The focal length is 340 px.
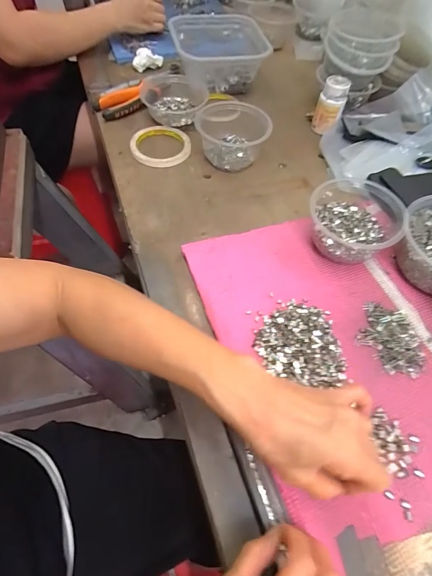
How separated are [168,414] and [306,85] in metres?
0.89

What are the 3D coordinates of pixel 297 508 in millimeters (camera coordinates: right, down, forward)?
(72, 193, 300)

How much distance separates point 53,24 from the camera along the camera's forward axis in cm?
60.3

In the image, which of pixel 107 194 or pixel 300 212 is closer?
pixel 300 212

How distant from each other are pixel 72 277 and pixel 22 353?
926 mm

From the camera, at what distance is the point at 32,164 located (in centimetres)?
65.3

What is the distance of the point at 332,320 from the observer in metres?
0.40

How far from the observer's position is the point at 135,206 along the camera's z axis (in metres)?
0.50

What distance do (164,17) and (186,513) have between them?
90.4cm

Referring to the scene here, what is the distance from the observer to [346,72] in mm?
570

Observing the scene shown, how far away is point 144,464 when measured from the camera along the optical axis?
0.54 metres

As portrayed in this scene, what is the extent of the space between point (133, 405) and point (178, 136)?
0.72 metres

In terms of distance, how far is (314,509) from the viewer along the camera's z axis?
300 millimetres

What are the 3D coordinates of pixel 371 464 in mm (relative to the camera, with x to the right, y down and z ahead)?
(111, 125, 243)

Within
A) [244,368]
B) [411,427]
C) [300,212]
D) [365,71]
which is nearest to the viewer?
[244,368]

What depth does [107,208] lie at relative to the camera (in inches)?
49.41

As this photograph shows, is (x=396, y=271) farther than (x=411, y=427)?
Yes

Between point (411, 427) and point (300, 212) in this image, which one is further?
point (300, 212)

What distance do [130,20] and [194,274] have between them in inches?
23.38

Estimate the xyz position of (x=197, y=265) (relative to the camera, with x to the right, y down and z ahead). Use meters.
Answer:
(-0.023, -0.028, 0.431)

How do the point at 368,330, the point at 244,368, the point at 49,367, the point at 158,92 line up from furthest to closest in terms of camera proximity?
the point at 49,367 > the point at 158,92 > the point at 368,330 > the point at 244,368

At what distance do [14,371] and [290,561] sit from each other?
43.06 inches

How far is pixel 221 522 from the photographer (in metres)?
0.30
